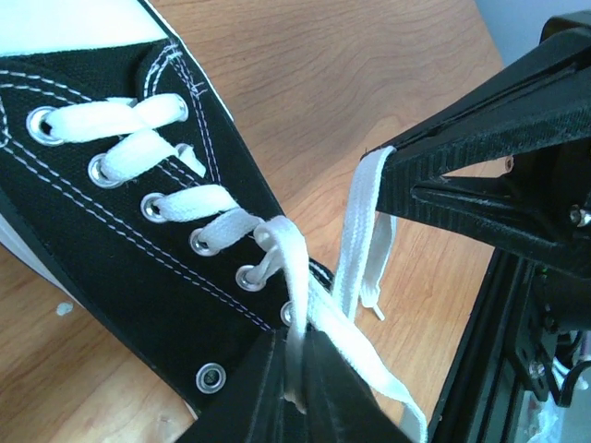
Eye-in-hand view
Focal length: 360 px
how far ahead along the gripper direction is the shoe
The approach-axis offset between the TCP and the shoe is 2.2cm.
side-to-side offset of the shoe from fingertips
I need to move sideways to line up with the shoe, and the move is 4.4cm to the left.
